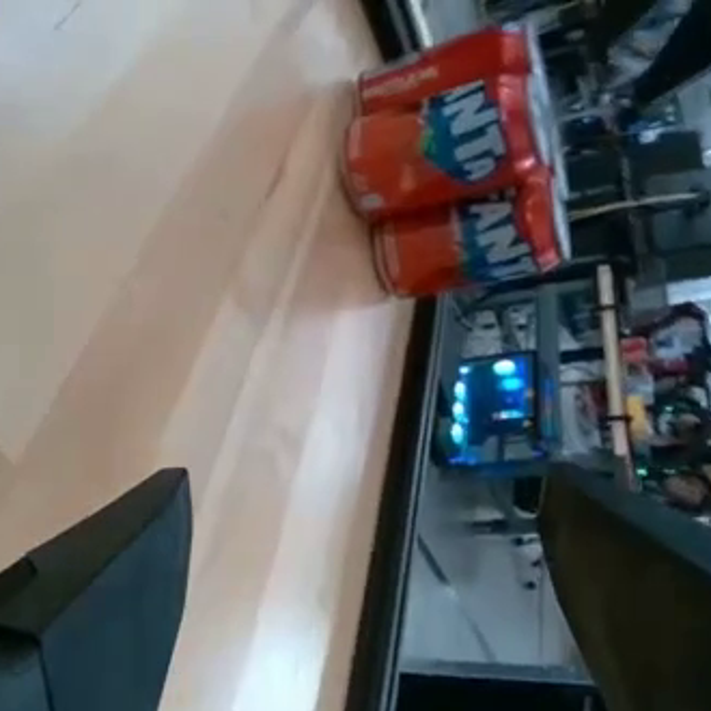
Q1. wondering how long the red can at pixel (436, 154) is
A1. It's 11.7 centimeters long.

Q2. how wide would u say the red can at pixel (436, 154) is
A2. Approximately 6.5 centimeters.

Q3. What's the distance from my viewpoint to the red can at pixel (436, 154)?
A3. Estimated at 45.2 centimeters.

